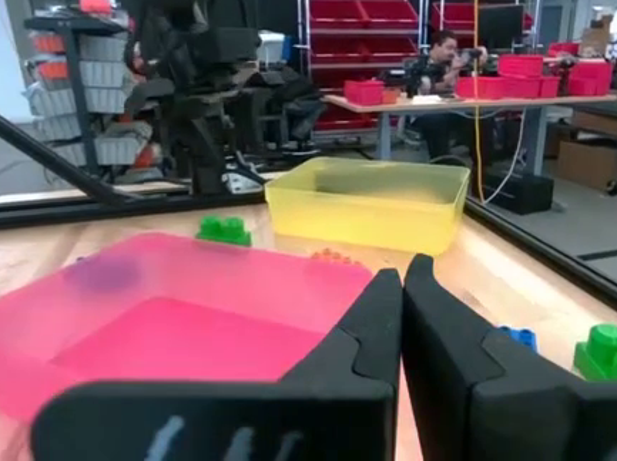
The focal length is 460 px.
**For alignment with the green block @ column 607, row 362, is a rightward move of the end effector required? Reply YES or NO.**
YES

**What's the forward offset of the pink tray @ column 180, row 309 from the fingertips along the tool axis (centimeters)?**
Close to 28.7cm.

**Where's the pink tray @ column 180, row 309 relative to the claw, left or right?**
Confirmed: left.

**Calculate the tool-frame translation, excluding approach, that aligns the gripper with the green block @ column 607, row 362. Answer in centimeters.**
Go 17.2cm to the right and 16.3cm down.

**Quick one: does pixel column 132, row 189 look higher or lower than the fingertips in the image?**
In the image, pixel column 132, row 189 appears higher than the fingertips.

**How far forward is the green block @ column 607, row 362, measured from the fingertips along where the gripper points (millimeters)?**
Still 171mm.

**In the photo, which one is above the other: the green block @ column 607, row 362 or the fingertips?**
The fingertips appear above the green block @ column 607, row 362 in the photo.

